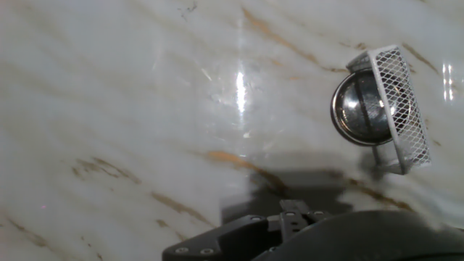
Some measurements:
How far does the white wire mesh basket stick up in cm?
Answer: 6.6 centimetres
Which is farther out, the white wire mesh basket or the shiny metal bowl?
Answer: the shiny metal bowl
